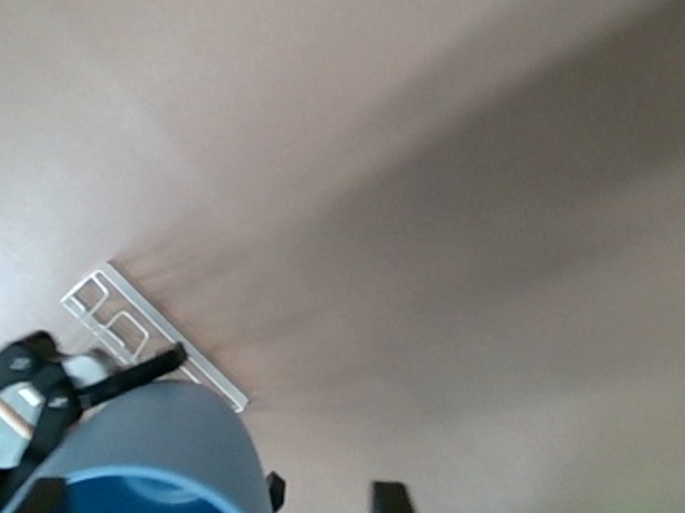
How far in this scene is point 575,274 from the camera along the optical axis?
19.80 inches

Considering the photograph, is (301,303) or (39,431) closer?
(39,431)

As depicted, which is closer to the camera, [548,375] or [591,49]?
[591,49]

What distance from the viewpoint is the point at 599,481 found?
62.9 centimetres

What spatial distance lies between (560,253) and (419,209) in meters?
0.10

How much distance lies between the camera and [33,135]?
68.1cm

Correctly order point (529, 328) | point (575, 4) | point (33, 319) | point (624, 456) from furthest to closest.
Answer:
point (33, 319)
point (624, 456)
point (529, 328)
point (575, 4)

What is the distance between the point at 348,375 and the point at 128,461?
1.608ft

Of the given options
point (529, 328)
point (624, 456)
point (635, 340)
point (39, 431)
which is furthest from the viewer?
point (624, 456)

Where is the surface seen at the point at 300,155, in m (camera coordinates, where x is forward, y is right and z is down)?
(0.546, -0.032, -0.074)

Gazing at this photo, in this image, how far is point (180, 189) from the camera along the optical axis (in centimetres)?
63.4

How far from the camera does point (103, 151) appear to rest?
0.65 meters

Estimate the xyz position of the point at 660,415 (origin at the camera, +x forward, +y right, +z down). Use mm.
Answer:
(550, 224, 112)

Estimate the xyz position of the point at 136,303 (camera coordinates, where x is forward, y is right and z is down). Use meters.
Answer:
(0.781, -0.221, 0.050)

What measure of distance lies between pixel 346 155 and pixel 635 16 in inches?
8.22

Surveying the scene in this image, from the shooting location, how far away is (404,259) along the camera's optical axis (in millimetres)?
566

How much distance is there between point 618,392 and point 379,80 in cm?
28.4

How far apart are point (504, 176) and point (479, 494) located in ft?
1.23

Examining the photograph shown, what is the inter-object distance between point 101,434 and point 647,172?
0.33 meters

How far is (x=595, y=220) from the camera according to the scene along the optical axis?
470mm

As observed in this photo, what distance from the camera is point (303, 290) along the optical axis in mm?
647

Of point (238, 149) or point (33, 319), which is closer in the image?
point (238, 149)

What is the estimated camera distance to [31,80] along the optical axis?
62.9 cm
